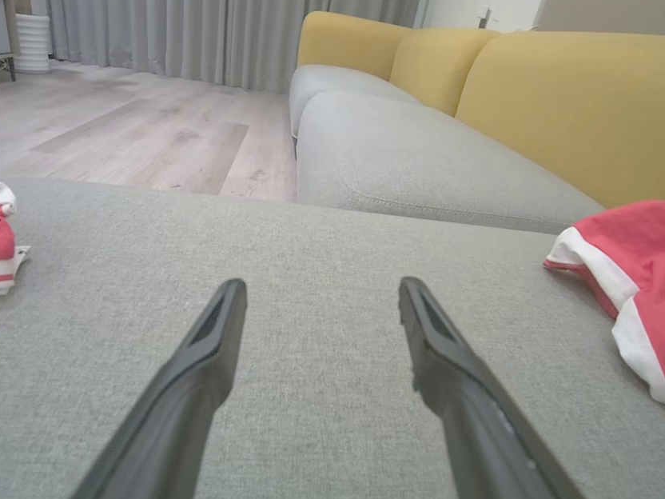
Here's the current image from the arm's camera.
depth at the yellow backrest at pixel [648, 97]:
0.75 meters
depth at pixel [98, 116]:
1.91 meters
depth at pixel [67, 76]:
2.63 meters
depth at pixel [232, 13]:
3.16 meters
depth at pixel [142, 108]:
2.18 meters
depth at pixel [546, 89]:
1.06 meters
